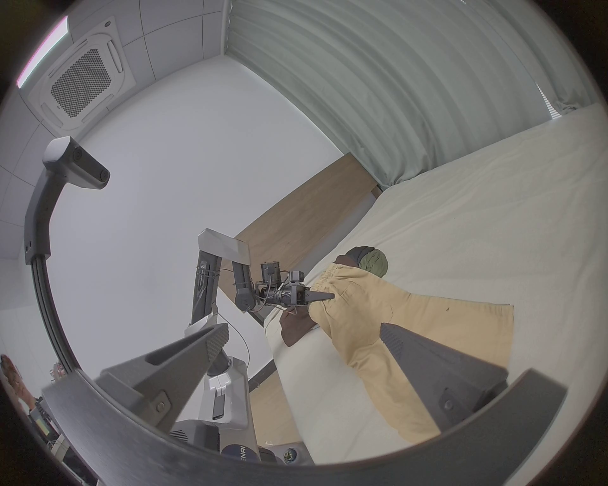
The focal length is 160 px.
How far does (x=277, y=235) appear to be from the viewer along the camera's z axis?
42.09 inches

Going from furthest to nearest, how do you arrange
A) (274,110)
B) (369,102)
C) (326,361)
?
(274,110) → (369,102) → (326,361)

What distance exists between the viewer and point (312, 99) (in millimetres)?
1167

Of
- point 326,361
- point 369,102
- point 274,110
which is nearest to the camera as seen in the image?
point 326,361

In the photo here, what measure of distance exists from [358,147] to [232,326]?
1693mm

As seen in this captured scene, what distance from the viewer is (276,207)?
1.097 m

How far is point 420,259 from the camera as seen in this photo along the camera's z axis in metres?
0.439

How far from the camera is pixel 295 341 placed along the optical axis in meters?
0.548

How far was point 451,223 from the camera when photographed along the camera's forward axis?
0.429m

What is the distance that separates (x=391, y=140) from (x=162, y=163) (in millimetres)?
1708

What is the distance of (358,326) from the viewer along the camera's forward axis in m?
0.342

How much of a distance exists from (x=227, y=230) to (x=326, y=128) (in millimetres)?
1233

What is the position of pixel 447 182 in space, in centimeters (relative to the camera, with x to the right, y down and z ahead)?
(72.9, -30.6, 63.0)

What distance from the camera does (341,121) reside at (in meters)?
1.188

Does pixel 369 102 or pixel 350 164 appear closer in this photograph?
pixel 369 102

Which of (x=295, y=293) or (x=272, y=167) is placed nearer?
(x=295, y=293)

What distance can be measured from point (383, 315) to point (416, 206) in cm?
62.8

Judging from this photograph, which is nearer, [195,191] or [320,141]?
[195,191]

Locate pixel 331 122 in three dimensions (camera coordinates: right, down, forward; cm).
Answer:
(24.8, -106.4, 123.1)

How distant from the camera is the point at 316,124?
1.331 meters

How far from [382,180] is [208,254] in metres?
1.462

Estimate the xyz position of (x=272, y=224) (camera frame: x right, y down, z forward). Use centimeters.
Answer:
(-20.5, -12.3, 107.1)

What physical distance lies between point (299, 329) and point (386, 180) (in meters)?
1.376
